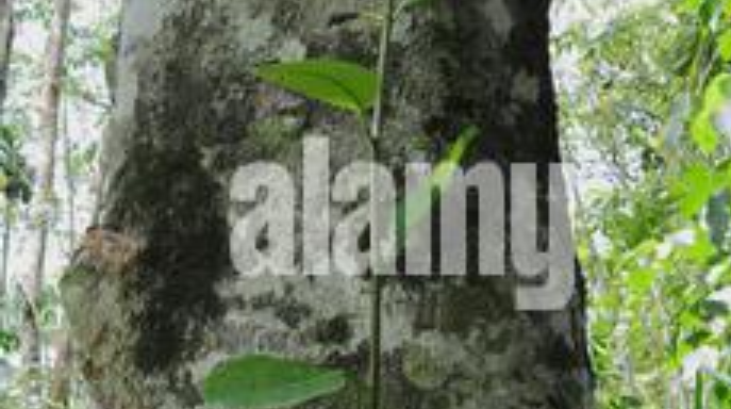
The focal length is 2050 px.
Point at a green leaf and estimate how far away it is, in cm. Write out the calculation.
Position in the image: (269, 385)
Edge pixels: (205, 385), (346, 381)
Span in the image = sqrt((346 - 205)^2 + (385 - 381)^2) = 141 px
Actual span: about 6.2 cm
Distance = focal length * actual span / span in the image = 2050 * 6.2 / 141 = 90.1 cm
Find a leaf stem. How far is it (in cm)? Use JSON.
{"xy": [371, 369], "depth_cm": 91.7}
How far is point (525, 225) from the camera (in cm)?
109.4
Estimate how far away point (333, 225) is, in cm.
106.3
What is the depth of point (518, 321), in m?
1.069
